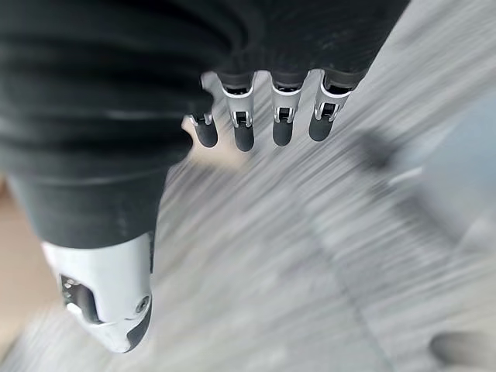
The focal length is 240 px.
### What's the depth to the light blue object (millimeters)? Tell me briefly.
Estimated at 473 millimeters.

